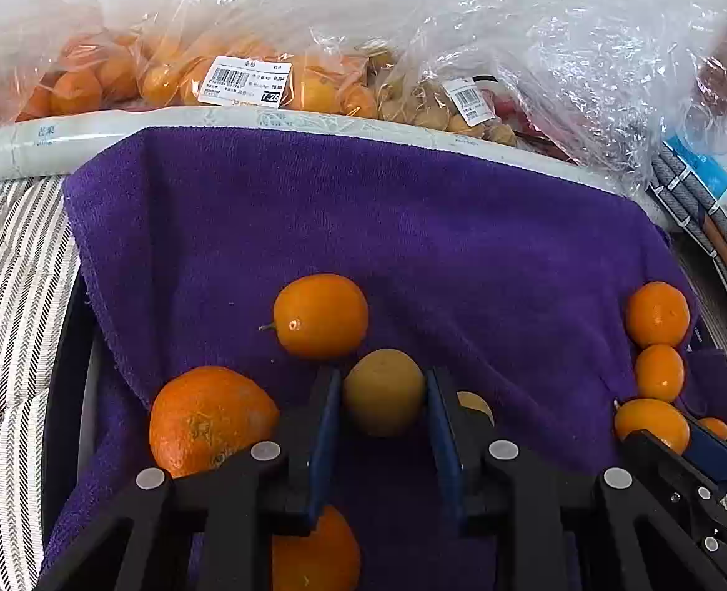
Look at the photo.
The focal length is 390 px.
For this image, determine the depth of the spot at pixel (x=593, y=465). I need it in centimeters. ~14 cm
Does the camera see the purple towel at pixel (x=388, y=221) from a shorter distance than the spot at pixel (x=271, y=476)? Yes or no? no
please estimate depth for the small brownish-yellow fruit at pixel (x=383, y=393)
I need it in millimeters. ~112 mm
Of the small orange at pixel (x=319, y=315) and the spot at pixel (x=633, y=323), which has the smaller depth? the small orange at pixel (x=319, y=315)
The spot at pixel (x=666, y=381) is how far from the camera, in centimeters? ~15 cm
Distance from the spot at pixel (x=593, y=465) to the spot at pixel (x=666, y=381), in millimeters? ~62 mm
